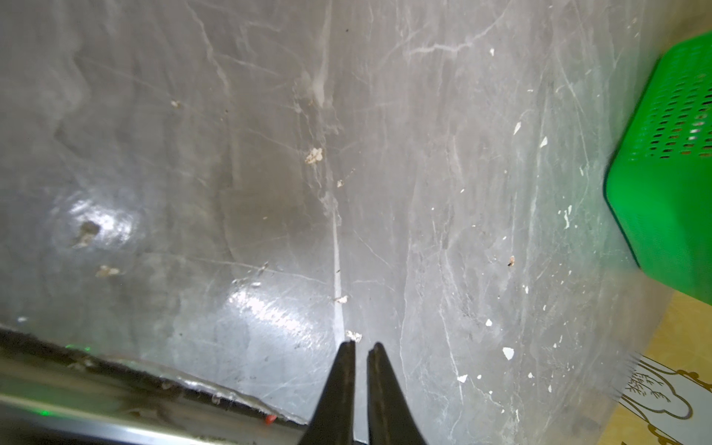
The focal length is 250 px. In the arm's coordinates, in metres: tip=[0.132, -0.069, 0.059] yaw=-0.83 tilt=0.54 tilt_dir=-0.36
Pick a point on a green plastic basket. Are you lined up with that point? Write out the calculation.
Green plastic basket: at (649, 186)
Where the gripper would land: (313, 291)
Gap right in the image: about 0.359 m
Gap up in the image: about 0.037 m
Image right, in the arm's axes = (cos(yaw), sin(yaw)) = (cos(-0.83), sin(-0.83)) = (0.675, -0.738)
Image up, in the arm's axes = (-sin(yaw), cos(yaw)) = (0.738, 0.675)
Move = gap right * image right + gap up * image up = 0.359 * (0.675, -0.738) + 0.037 * (0.738, 0.675) = (0.270, -0.240) m
New position = tip + move = (0.132, -0.069) + (0.270, -0.240) = (0.402, -0.309) m
Length of the move = sqrt(0.270^2 + (-0.240)^2) = 0.361 m
Lined up (within 0.02 m)? 0.361 >= 0.02, so no
